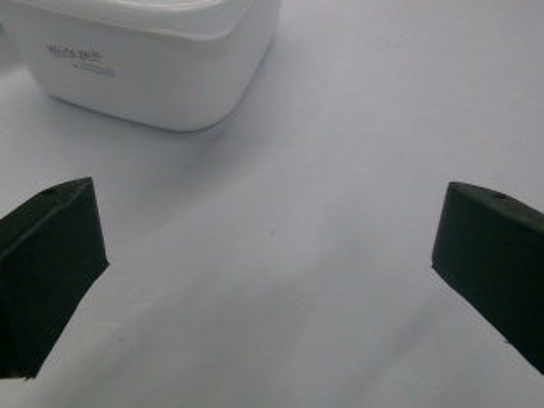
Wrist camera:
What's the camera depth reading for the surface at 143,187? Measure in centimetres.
~15.2 cm
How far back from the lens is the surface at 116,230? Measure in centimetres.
~14.0 cm
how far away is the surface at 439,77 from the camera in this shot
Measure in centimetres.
~21.1 cm
